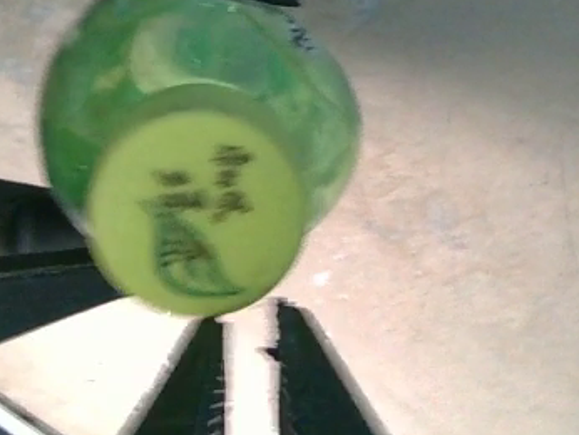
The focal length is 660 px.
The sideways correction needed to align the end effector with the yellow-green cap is 7 mm to the left.
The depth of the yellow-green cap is 85 mm.
